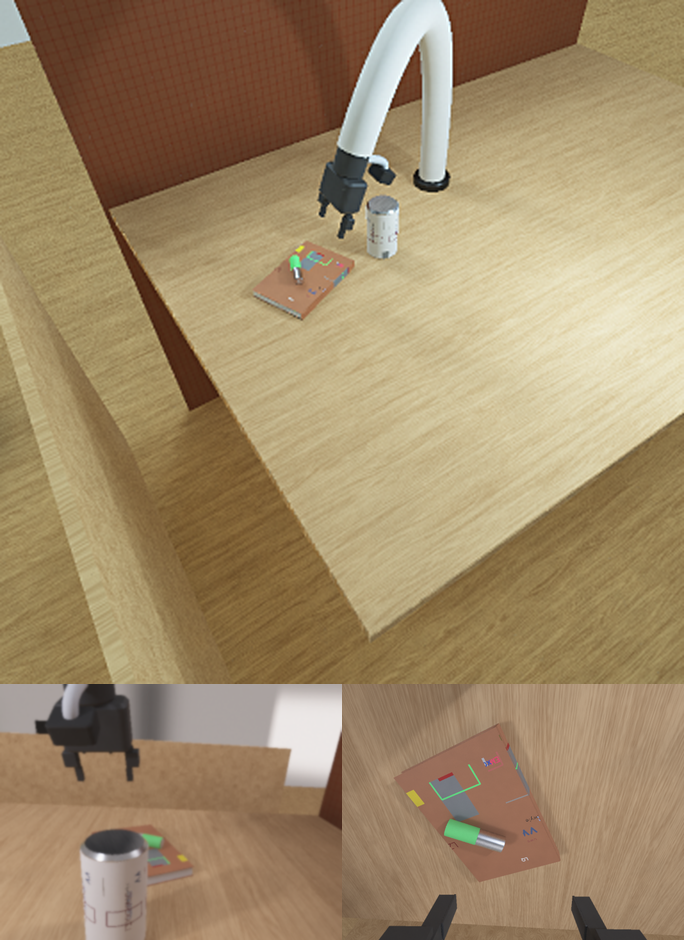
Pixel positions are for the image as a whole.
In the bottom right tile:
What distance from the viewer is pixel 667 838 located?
10.36 inches

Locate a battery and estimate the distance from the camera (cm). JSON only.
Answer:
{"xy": [475, 836], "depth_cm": 23.6}

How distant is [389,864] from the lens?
0.329 m

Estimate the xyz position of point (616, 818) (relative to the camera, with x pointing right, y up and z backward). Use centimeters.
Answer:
(12.7, -0.8, -25.1)

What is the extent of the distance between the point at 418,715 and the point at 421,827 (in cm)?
14.4

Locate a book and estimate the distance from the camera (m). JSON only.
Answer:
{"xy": [483, 802], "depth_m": 0.232}

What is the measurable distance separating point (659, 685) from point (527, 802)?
15.6cm

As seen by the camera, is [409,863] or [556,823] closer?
[556,823]

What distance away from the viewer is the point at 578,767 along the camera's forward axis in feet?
0.722

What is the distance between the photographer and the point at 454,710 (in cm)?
19.8

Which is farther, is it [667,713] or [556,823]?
[556,823]

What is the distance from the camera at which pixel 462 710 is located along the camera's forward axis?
0.197 metres

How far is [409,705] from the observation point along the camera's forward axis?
0.650 feet

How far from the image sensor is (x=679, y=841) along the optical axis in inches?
10.38

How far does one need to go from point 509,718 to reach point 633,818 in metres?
0.188

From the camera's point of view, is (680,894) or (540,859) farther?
(680,894)

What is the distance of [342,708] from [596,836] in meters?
0.318

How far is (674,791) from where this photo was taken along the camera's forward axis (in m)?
0.227

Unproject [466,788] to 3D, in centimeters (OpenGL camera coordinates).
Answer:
(-5.0, 2.5, -22.4)
